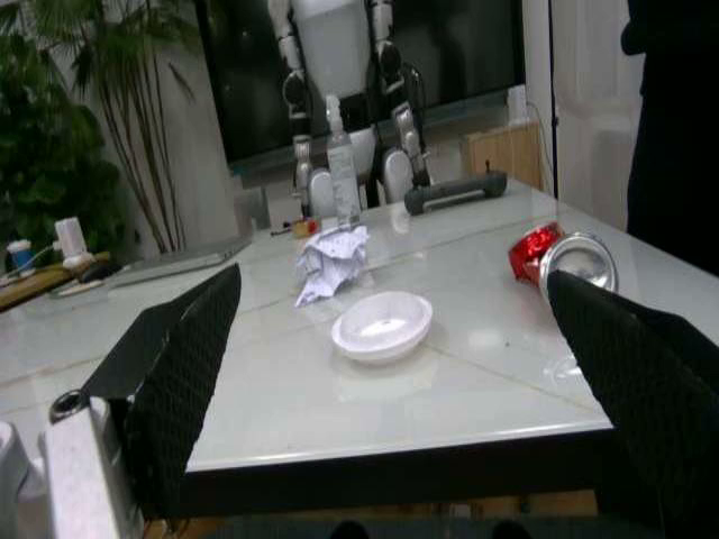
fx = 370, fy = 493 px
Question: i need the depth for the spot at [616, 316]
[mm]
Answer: 91 mm or so.

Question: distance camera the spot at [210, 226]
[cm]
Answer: Maybe 281.0 cm.

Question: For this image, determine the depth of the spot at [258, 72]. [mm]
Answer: I'd say 2351 mm.

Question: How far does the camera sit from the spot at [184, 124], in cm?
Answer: About 267.2 cm.

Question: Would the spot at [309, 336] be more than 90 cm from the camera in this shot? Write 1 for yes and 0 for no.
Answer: 0

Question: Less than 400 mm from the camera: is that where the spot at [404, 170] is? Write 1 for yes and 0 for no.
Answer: 0

